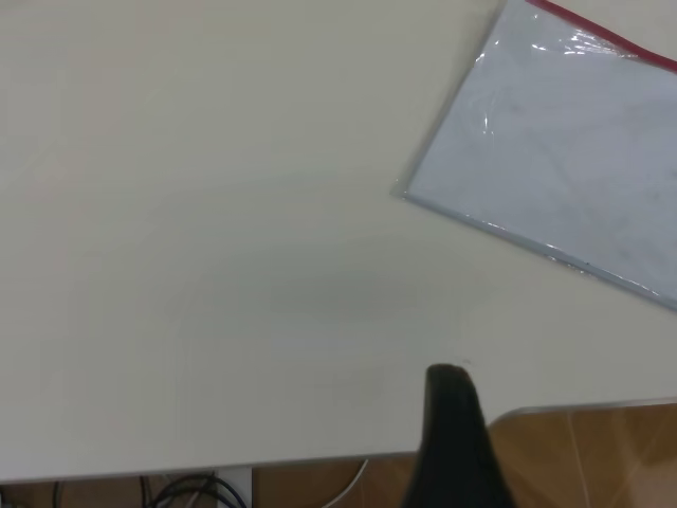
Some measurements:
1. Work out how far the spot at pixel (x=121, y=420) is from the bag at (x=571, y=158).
Measured point to point, the spot at pixel (x=121, y=420) and the bag at (x=571, y=158) are 41.0 cm apart.
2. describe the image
A top-down view of a mostly empty off-white table with a shiny plastic pouch at the upper right, a dark gripper part at the bottom, and cables and brown floor past the table edge.
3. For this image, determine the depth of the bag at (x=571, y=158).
In this image, the depth of the bag at (x=571, y=158) is roughly 54.6 cm.
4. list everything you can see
A pale tabletop, a clear plastic pouch with a red edge, a dark gripper finger, some cables and a brown tiled floor.
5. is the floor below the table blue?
No, it's brown.
